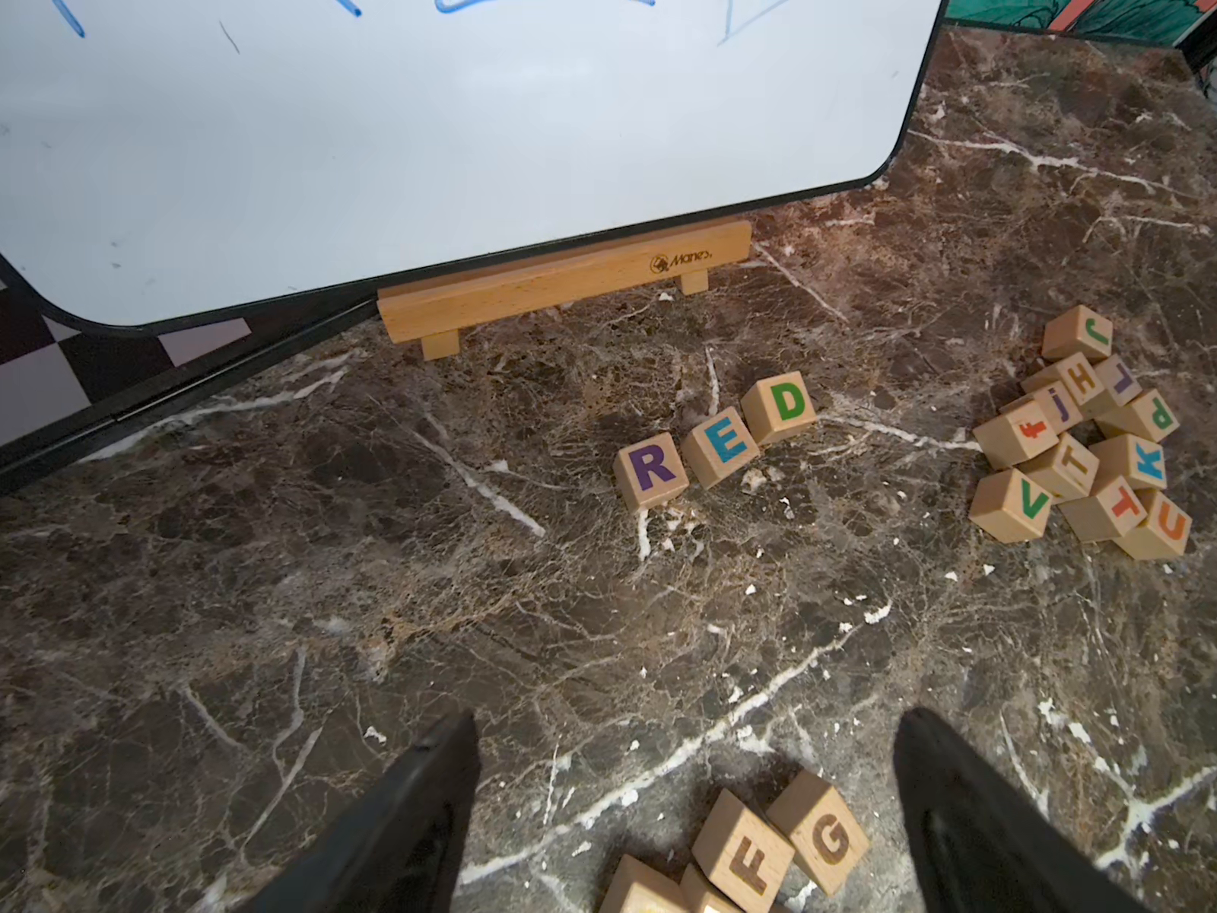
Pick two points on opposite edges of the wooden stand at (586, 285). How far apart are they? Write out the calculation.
Actual size ≈ 18.8 cm
Edge pixels: (386, 328), (748, 252)
Size in pixels = √((748 − 386)² + (328 − 252)²) = 370 px
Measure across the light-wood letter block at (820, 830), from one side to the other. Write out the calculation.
Actual size ≈ 3.1 cm
Edge pixels: (795, 855), (847, 805)
Size in pixels = √((847 − 795)² + (855 − 805)²) = 72 px
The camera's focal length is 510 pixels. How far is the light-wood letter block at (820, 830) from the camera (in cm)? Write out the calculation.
Depth = focal length × actual size / size in pixels = 510 × 3.1 / 72 = 22.0 cm
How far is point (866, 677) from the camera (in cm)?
28.8
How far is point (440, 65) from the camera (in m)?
0.194
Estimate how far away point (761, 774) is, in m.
0.261
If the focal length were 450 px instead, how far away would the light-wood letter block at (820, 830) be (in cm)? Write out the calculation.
Depth = focal length × actual size / size in pixels = 450 × 3.1 / 72 = 19.4 cm
